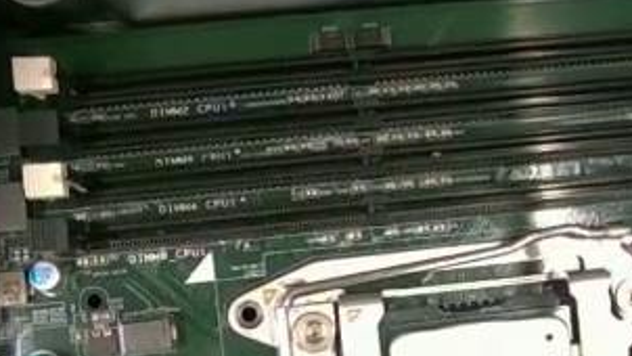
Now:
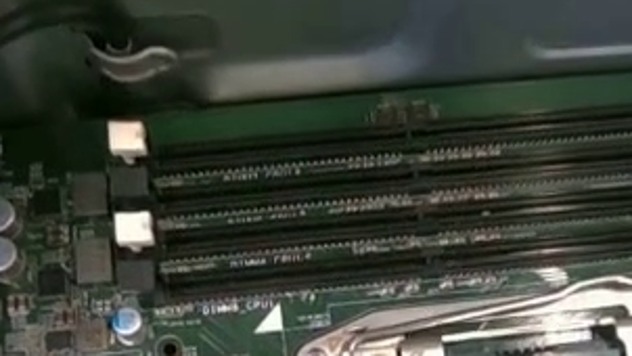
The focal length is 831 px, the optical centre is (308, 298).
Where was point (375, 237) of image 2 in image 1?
[316, 180]
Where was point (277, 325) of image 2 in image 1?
[209, 275]
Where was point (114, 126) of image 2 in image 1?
[18, 63]
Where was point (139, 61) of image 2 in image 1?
out of view
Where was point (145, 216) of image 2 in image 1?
[56, 168]
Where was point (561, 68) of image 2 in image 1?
out of view
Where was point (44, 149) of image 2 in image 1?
out of view
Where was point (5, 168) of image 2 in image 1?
out of view
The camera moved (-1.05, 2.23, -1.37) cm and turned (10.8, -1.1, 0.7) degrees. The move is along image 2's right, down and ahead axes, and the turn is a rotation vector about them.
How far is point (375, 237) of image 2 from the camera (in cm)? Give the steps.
Match in image 1: (316, 180)
Lens distortion: small
Without the rotation = (316, 180) rotated by (-10.8, 1.1, -0.7) degrees = (331, 337)
Shift in y = 337 - 237 = 100 px
Pixels from centre = 337 - 298 = 39 px
Depth = (focal length · move down - pixels from centre · move ahead) / shift = (831 · 2.23 - 39 · (-1.37)) / 100 = (1853.13 - (-53.43)) / 100 = 1906.56 / 100 = 19.1 cm
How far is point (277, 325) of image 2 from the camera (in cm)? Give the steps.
Match in image 1: (209, 275)
Lens distortion: small
Without the rotation = (209, 275) rotated by (-10.8, 1.1, -0.7) degrees = (225, 434)
Shift in y = 434 - 325 = 109 px
Pixels from centre = 434 - 298 = 136 px
Depth = (focal length · move down - pixels from centre · move ahead) / shift = (831 · 2.23 - 136 · (-1.37)) / 109 = (1853.13 - (-186.32)) / 109 = 2039.45 / 109 = 18.7 cm
